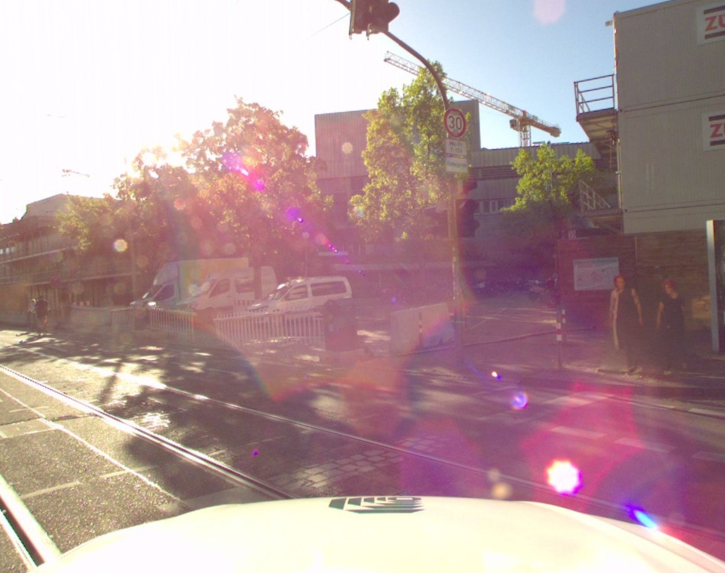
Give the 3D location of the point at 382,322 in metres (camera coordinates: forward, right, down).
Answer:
(21.58, 0.75, 1.33)

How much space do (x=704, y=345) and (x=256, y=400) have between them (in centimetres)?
869

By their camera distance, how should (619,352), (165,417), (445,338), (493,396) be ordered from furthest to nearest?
(445,338), (619,352), (493,396), (165,417)

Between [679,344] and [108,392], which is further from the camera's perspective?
[679,344]

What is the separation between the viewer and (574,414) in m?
6.49

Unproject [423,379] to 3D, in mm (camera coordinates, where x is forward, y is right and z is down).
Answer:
(9855, 1060, 1590)

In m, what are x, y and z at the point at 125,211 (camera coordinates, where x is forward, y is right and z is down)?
(38.50, -16.07, -5.00)

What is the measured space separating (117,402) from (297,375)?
3.39 metres

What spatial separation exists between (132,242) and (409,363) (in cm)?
2742

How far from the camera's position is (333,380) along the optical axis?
33.0 feet

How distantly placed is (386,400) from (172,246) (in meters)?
30.7

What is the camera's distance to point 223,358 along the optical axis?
1439 centimetres

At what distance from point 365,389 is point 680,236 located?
983 cm

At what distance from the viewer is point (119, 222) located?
34.1m

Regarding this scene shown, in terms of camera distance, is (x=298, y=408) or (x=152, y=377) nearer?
(x=298, y=408)

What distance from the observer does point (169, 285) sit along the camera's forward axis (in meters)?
31.6

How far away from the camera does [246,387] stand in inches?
378

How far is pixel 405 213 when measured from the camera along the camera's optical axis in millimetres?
36746

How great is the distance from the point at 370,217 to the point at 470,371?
92.4ft

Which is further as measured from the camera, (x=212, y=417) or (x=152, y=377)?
(x=152, y=377)

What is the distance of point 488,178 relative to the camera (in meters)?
62.6

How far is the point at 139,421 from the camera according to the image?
723cm

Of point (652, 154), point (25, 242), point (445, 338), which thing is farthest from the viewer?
point (25, 242)
